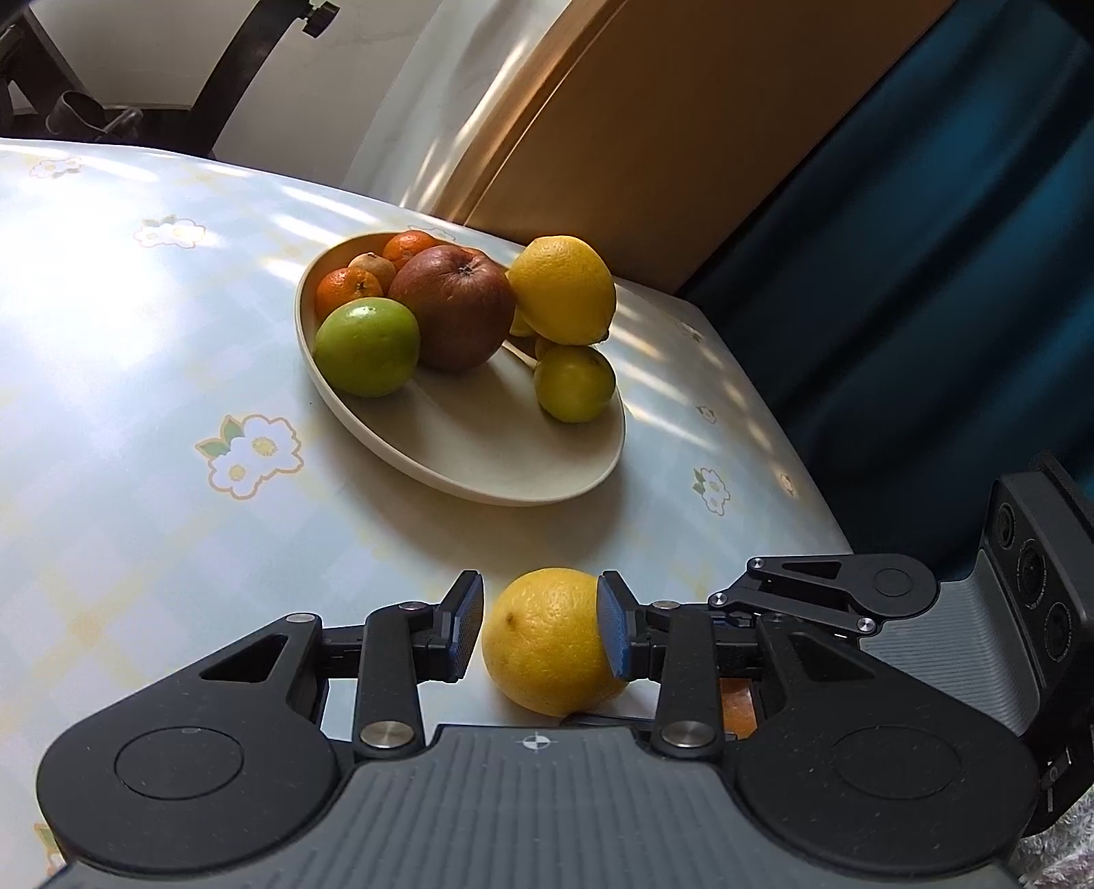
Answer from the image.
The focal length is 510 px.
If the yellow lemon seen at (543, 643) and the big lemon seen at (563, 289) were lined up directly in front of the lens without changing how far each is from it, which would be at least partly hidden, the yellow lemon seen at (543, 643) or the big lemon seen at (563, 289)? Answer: the big lemon
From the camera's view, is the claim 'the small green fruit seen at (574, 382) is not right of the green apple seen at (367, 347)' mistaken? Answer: yes
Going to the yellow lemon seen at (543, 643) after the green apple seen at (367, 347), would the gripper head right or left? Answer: right
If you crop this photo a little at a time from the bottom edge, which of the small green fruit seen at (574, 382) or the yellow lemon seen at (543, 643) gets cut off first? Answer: the yellow lemon
